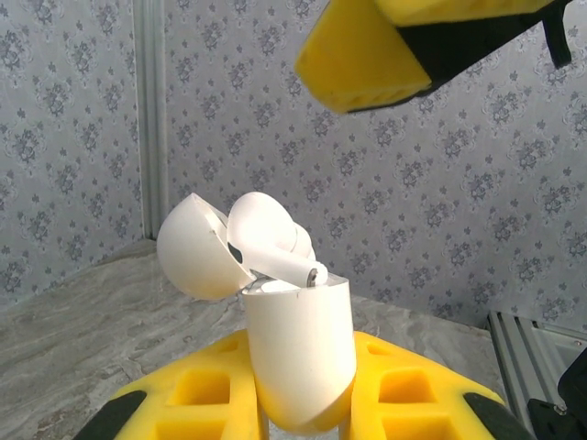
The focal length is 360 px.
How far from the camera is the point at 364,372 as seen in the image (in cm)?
7.2

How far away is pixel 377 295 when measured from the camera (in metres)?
0.723

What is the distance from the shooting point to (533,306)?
634 millimetres

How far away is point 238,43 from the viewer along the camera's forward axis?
65.7cm

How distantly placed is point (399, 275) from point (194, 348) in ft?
1.322

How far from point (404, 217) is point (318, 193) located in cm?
16.6

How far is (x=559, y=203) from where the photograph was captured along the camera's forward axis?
575 mm

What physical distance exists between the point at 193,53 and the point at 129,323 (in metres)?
0.502

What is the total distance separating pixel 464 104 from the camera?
1.895 ft

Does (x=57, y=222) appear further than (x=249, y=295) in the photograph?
Yes

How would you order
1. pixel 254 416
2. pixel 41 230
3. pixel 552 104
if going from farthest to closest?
pixel 41 230
pixel 552 104
pixel 254 416

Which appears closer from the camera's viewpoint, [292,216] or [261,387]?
[261,387]

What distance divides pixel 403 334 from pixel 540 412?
0.194 meters

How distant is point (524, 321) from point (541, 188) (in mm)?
241

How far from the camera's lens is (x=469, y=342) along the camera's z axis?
0.567m

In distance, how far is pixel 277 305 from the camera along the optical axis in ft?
0.218

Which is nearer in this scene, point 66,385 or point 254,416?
point 254,416

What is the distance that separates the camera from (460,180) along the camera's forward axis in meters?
0.610

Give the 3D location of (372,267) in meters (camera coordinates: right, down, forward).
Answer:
(0.160, 0.092, 0.708)

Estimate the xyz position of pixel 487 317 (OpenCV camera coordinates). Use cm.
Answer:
(36.6, 18.2, 66.6)

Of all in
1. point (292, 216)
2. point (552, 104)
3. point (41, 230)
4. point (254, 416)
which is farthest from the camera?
point (292, 216)

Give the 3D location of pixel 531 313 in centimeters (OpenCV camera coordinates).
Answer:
(43.0, 16.8, 63.9)

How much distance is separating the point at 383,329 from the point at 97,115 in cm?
61.7
